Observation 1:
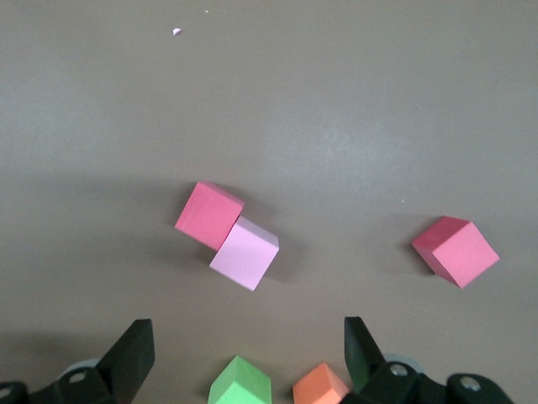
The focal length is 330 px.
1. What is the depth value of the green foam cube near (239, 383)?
Close to 0.401 metres.
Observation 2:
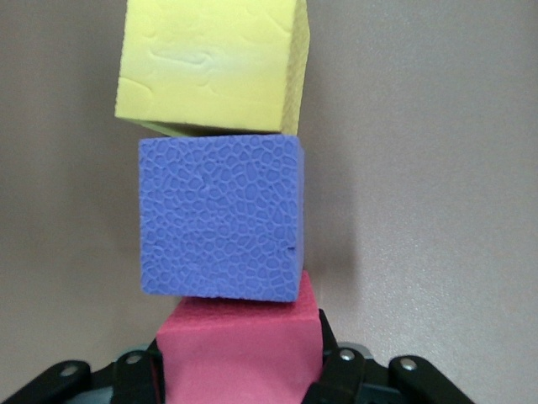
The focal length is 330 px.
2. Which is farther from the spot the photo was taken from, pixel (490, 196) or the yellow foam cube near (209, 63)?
It's pixel (490, 196).
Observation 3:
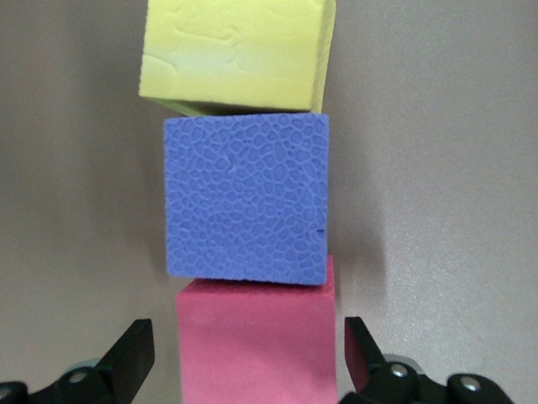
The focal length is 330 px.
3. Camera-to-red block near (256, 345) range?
Roughly 0.115 metres.
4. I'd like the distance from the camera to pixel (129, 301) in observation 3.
I'd estimate 0.190 metres.
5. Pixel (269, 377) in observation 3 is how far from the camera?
Somewhere near 0.116 metres.
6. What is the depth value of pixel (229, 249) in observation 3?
Estimated at 0.111 metres.
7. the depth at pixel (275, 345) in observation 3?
It's 0.115 metres away.
